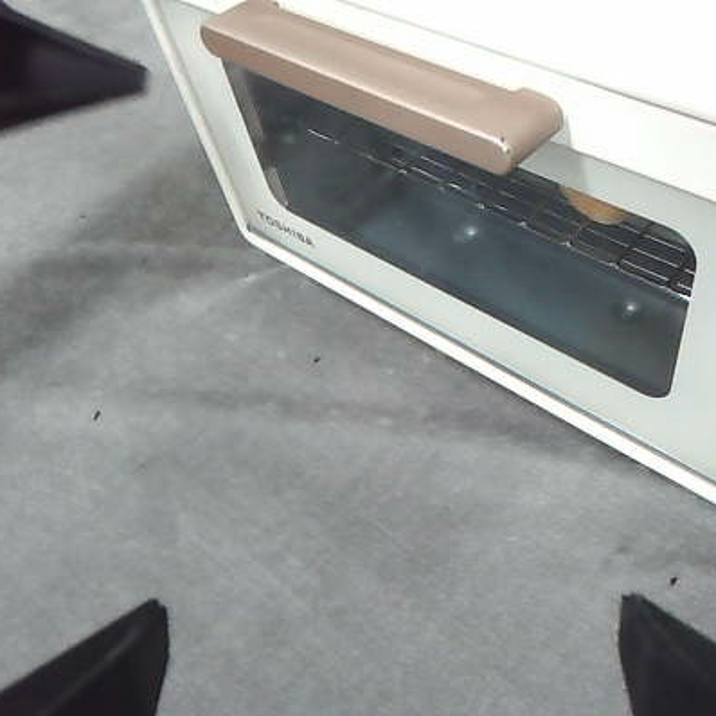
In 3D, how far are the fingertips from the handle seen at (459, 116)?
=> 171 mm
